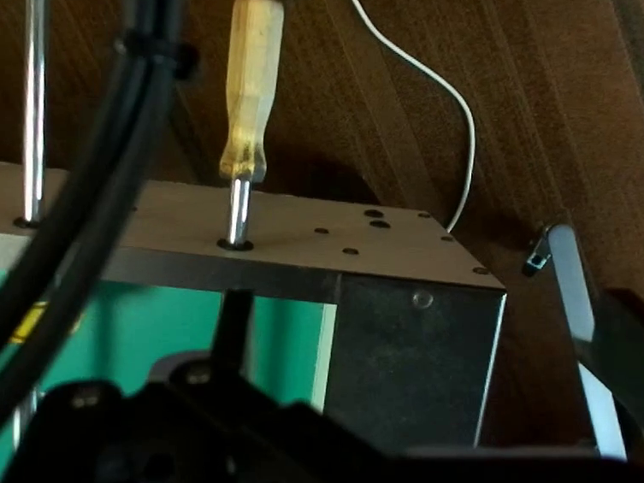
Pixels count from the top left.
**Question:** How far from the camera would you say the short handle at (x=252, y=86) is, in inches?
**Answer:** It's 17.0 inches away.

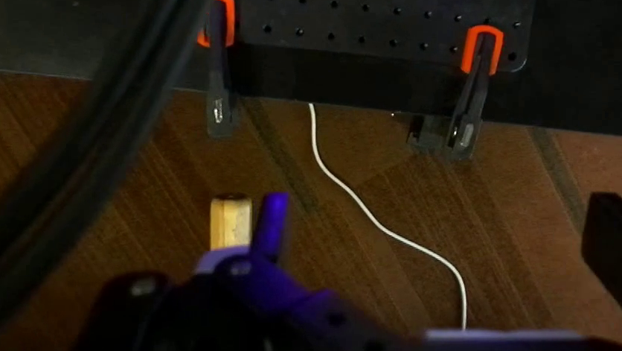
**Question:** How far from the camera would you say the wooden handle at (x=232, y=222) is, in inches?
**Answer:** It's 19.0 inches away.

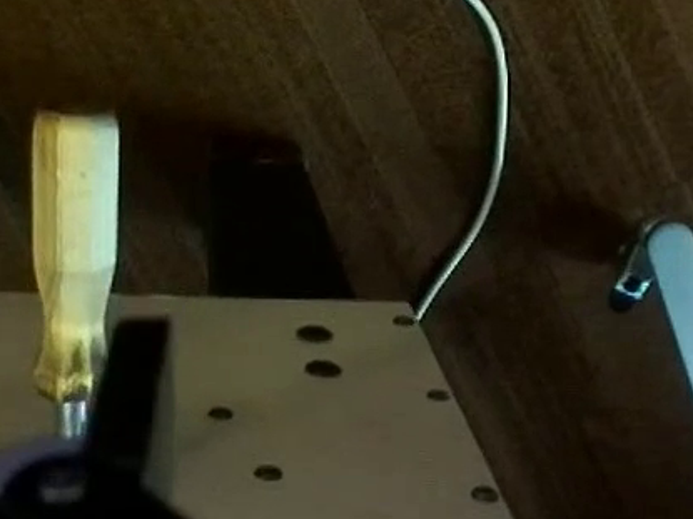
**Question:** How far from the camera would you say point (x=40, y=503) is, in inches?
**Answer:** It's 4.4 inches away.

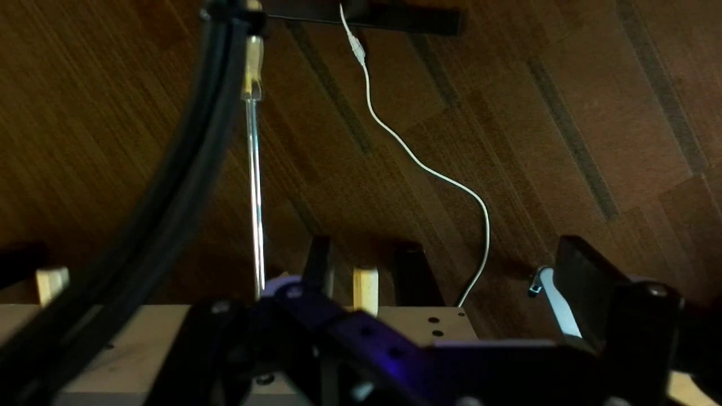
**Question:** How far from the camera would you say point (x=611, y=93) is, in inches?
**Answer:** It's 53.9 inches away.

